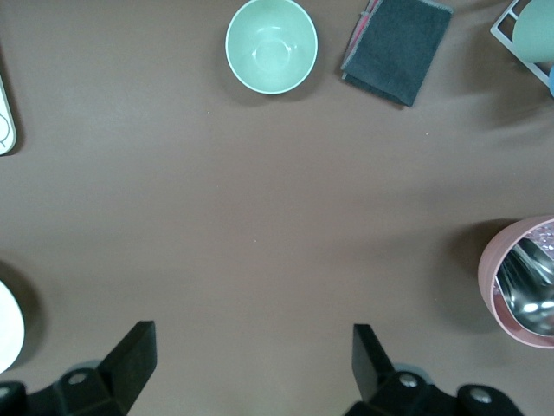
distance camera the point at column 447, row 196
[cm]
52.5

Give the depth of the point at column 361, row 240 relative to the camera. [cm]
54.0

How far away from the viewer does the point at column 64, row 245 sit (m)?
0.546

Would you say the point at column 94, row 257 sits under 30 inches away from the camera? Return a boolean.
True

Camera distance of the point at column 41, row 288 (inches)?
22.1

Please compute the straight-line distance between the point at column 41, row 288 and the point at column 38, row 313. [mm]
48

